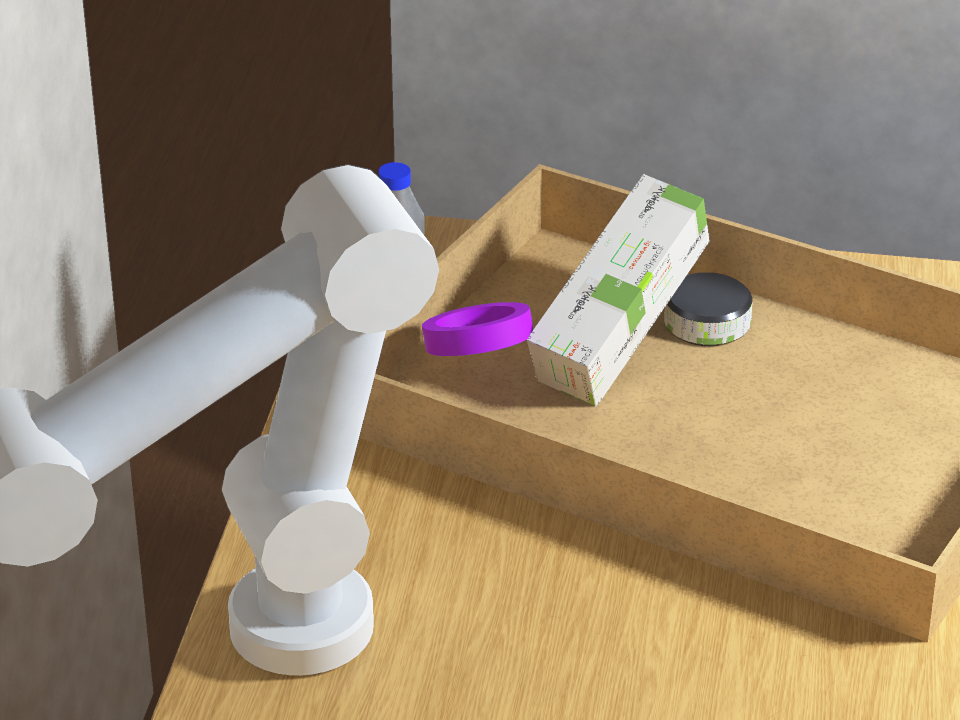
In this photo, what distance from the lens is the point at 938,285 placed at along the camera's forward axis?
2528mm

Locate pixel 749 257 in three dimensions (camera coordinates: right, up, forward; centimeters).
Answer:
(26.6, 10.1, 262.5)

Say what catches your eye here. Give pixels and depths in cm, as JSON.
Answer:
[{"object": "box", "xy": [619, 290], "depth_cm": 247.9}]

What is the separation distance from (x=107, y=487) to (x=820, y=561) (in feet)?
3.313

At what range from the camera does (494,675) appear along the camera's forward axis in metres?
2.195

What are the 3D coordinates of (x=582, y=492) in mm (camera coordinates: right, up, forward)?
(90, -117, 2346)

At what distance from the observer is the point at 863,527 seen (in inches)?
92.35

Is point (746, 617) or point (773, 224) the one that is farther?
point (773, 224)

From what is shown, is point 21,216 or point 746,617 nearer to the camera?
point 746,617

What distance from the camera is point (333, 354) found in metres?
2.055

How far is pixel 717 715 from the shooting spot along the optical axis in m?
2.155

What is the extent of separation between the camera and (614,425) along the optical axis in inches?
97.22

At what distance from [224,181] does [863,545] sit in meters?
2.188

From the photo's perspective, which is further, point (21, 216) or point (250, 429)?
point (250, 429)

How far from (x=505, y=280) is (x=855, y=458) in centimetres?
43.3

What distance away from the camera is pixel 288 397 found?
209.0cm

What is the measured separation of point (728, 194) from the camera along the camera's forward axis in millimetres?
3042

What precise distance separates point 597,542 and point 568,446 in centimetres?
8.9
